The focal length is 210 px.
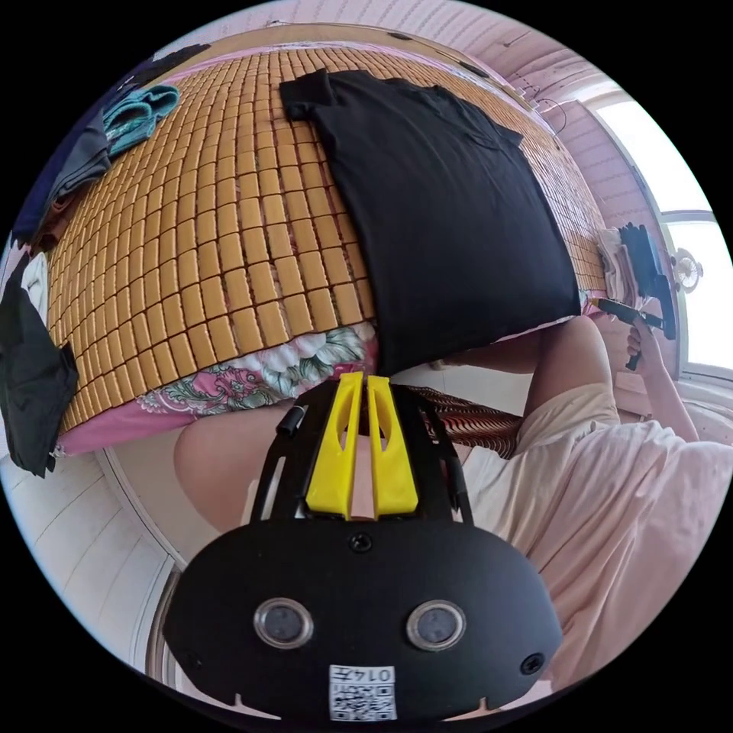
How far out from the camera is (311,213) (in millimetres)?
169

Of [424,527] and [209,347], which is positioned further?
[209,347]

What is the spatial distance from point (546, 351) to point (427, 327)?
340 millimetres

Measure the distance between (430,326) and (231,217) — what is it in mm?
228

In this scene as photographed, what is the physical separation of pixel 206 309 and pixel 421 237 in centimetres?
22.0

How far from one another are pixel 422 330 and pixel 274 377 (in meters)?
0.15

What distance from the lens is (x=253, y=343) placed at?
16.6 centimetres

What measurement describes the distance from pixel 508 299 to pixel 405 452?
0.27 metres

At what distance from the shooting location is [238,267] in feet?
0.51

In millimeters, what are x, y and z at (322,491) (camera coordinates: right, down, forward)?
(-15, 39, 62)

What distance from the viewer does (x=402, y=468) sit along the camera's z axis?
70 millimetres

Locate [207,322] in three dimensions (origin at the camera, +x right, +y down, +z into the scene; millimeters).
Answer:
(-142, -43, 153)

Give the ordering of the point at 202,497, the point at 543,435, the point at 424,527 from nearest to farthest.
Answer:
the point at 424,527, the point at 202,497, the point at 543,435

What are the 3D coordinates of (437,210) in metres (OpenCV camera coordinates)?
(0.078, -0.187, 0.200)

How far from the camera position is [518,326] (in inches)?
10.94

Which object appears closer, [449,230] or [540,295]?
[449,230]

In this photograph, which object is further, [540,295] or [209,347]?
[540,295]

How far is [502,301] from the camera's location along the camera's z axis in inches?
9.54

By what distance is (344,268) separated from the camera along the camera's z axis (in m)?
0.18

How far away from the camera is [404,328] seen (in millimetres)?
207

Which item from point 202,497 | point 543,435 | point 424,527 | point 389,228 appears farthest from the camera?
point 543,435

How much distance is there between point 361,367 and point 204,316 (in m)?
0.16

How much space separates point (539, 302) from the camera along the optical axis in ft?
0.89
